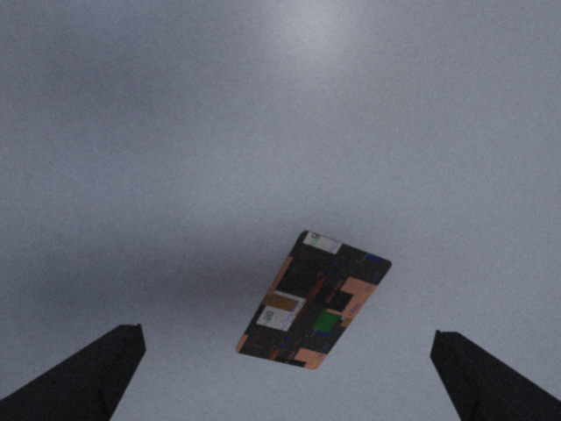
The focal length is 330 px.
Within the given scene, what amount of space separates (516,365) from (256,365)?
0.18m

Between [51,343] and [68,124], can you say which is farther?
[51,343]

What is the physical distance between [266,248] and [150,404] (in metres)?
0.13

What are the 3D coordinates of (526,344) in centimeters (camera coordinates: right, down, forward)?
(16.3, 8.8, 21.7)

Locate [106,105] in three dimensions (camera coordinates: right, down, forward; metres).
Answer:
(-0.064, -0.038, 0.120)

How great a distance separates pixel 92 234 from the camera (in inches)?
5.59

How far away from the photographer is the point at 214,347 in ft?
0.60

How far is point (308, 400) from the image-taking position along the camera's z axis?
0.21 m

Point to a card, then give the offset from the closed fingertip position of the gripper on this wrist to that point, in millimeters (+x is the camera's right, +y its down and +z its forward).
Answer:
(312, 301), offset (15, 6, 67)

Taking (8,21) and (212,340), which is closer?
(8,21)

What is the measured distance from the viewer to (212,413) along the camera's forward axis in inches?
8.20

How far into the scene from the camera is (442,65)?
128mm

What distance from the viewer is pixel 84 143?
0.12 meters

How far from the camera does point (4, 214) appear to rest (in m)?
0.13

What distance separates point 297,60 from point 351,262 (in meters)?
0.10

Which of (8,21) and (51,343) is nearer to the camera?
(8,21)

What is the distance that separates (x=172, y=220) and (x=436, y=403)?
0.23 m

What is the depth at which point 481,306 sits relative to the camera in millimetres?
194
